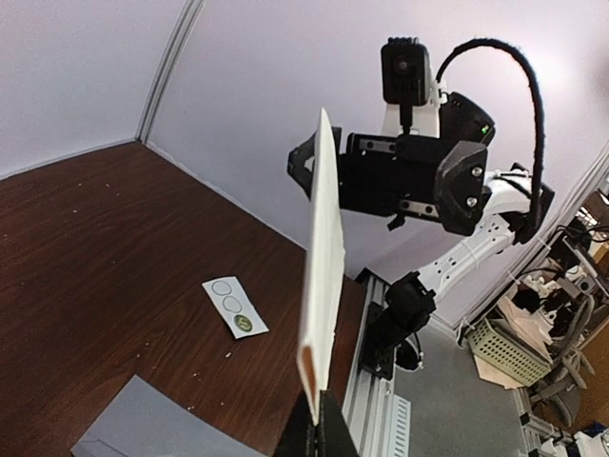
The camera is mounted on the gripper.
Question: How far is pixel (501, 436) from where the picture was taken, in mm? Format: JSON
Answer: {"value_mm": 516}

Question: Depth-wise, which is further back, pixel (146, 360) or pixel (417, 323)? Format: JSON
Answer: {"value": "pixel (417, 323)"}

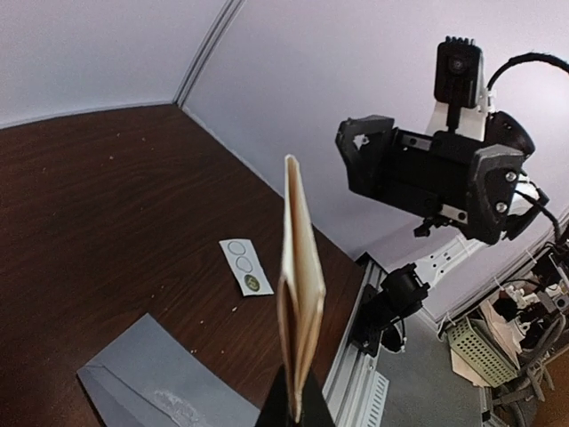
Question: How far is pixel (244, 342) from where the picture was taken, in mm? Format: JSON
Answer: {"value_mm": 398}

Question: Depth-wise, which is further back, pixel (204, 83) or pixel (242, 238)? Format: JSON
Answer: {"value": "pixel (204, 83)"}

